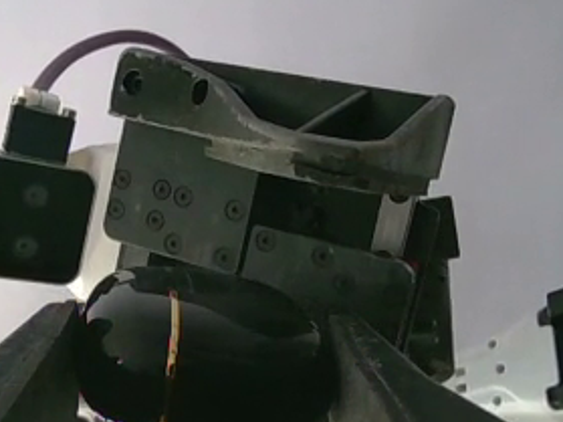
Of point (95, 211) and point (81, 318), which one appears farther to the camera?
point (95, 211)

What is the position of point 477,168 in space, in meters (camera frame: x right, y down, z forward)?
(0.175, -0.038, 0.728)

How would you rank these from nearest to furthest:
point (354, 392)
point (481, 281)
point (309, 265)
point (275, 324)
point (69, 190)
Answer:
point (354, 392) → point (275, 324) → point (309, 265) → point (69, 190) → point (481, 281)

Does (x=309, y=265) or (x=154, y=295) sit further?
(x=309, y=265)

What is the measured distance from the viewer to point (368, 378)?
0.354 feet

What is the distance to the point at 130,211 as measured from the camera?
0.244 meters

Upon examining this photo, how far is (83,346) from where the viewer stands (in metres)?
0.132

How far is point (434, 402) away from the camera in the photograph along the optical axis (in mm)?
97

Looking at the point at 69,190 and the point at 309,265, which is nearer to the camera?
the point at 309,265

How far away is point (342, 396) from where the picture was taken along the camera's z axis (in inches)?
5.04

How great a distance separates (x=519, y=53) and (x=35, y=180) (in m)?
0.514

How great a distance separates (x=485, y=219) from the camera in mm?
750

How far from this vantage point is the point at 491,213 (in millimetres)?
748

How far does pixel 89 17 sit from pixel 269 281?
51.6 cm

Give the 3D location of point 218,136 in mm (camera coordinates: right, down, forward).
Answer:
(-17, -20, 212)

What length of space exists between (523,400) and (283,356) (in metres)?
0.350

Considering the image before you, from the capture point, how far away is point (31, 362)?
0.107 metres

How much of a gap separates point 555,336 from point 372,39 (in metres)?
0.330

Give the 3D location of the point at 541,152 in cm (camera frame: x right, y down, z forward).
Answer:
(22.9, -5.1, 71.9)

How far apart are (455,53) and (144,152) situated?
492 millimetres

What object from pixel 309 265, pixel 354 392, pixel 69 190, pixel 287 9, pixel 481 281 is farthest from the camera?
pixel 481 281

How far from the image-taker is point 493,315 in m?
0.797

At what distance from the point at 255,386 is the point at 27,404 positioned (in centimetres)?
4.5
